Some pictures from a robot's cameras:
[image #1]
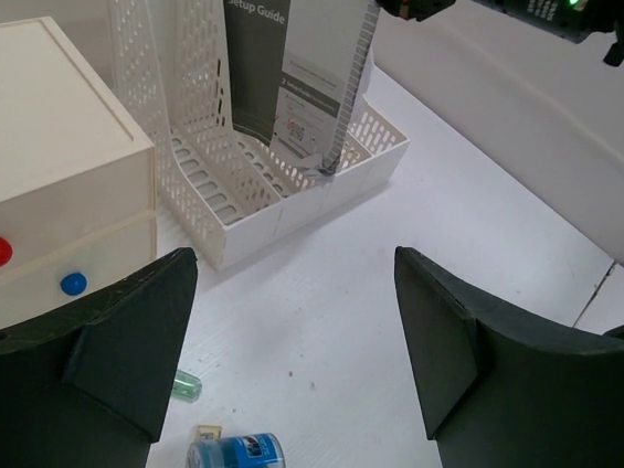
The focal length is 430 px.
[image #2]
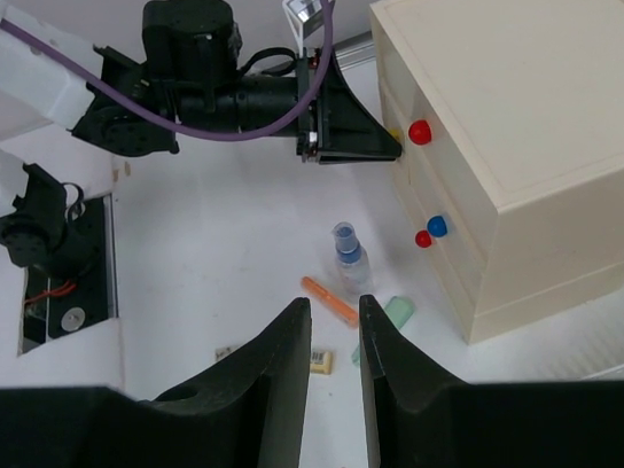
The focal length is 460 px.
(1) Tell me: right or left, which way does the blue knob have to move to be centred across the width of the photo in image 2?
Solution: left
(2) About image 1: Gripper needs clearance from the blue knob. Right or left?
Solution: right
